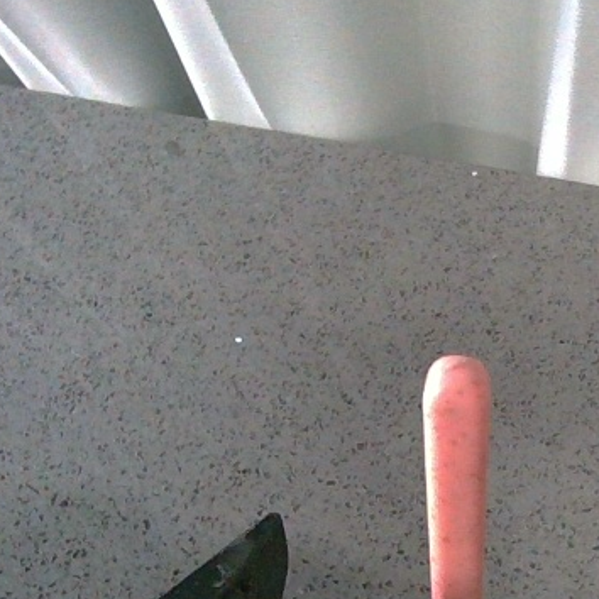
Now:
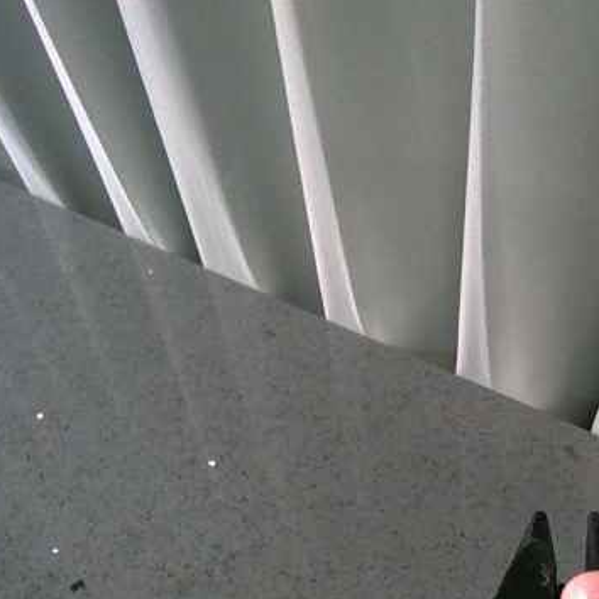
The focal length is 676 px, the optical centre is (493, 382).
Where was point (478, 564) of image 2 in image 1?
[45, 307]
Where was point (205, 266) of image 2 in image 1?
out of view
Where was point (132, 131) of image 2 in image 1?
out of view
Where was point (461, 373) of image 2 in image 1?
[25, 85]
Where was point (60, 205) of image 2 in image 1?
out of view
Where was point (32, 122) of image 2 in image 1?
out of view
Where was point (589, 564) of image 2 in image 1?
on the gripper
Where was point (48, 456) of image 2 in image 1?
out of view
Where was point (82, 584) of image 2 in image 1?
out of view
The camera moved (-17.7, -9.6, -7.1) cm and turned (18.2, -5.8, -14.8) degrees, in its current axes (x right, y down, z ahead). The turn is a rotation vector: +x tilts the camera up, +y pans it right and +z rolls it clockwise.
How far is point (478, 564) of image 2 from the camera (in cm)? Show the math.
Same point in image 1: (45, 307)
Lens distortion: small
Without the rotation = (45, 307) rotated by (-18.2, 5.8, 14.8) degrees = (145, 422)
Parallax in x = 145 - 478 = -333 px
Pixels from centre = 145 - 493 = -348 px
Depth = (focal length * move right - pixels from centre * move ahead) / parallax = (676 * (-17.7) - (-348) * (-7.1)) / (-333) = (-11965.2 - 2470.8) / (-333) = -14436 / (-333) = 43.4 cm
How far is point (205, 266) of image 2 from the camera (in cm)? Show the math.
Same point in image 1: out of view, so can't triangulate
Depth ≈ 64.3 cm
